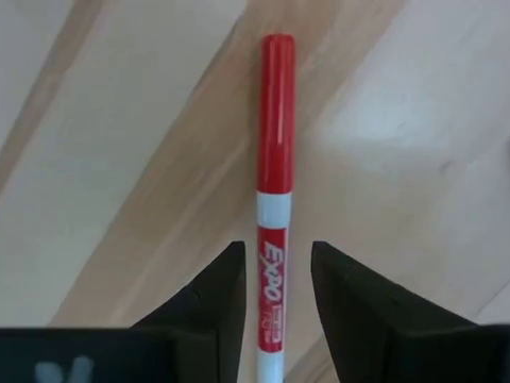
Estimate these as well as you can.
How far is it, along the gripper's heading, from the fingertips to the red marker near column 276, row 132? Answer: About 0.7 cm
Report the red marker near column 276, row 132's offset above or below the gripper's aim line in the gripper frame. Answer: 3.6 cm up
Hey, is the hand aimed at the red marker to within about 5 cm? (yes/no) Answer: Yes
